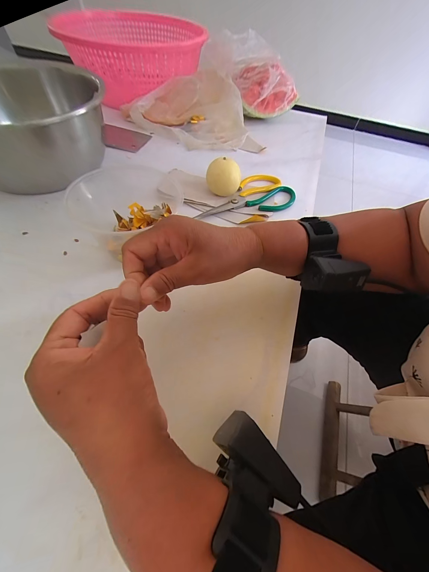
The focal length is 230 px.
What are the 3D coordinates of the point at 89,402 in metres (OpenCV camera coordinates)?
(-0.070, 0.066, 0.129)

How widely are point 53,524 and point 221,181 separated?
18.05 inches

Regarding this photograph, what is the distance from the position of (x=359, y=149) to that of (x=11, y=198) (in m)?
1.468

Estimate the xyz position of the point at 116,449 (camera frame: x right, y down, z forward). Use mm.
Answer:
(-51, 87, 119)

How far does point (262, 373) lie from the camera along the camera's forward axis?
0.836ft

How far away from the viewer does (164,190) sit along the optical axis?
418 millimetres

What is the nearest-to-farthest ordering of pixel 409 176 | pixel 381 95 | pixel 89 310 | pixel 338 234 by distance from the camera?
pixel 89 310 → pixel 338 234 → pixel 381 95 → pixel 409 176

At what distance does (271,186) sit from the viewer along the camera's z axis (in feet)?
1.460

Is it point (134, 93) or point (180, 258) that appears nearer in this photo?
point (180, 258)

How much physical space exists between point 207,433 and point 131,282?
16.5cm

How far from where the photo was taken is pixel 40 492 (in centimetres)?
18.9

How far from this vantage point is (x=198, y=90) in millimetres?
502

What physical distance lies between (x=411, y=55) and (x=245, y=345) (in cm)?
153.4

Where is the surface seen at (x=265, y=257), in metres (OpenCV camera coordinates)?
(0.052, -0.028, 0.228)

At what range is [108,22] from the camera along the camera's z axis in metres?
0.588

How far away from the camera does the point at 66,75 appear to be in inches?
16.90

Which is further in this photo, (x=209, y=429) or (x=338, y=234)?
(x=338, y=234)

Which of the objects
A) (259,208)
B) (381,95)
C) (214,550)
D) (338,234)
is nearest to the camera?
(214,550)

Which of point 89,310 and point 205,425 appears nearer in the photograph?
point 89,310

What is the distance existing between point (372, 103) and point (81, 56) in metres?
1.237

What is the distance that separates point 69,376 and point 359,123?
5.031ft

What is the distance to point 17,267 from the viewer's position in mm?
324

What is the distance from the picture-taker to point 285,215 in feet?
1.373
